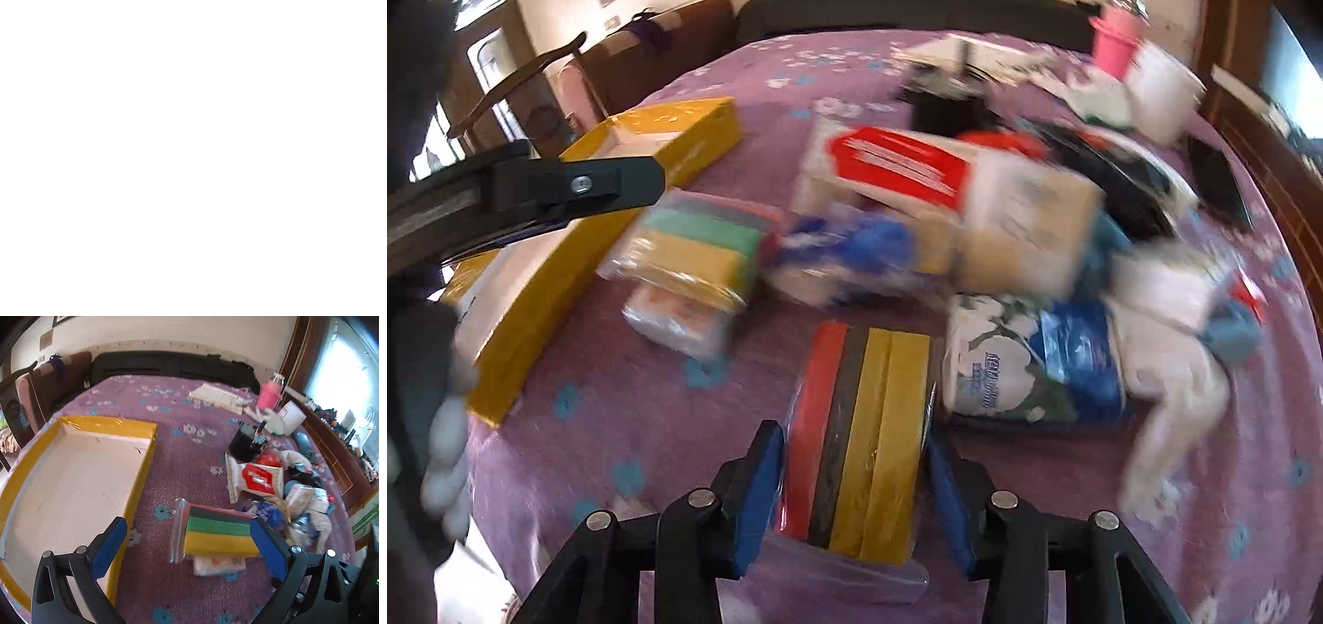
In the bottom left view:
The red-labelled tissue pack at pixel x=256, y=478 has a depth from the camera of 7.8in.
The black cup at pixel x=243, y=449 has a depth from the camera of 10.2in.
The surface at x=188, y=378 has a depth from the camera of 47.9in.
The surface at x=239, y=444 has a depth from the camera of 10.2in.
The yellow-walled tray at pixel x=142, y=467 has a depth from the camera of 6.8in.
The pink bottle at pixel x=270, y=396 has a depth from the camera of 18.1in.
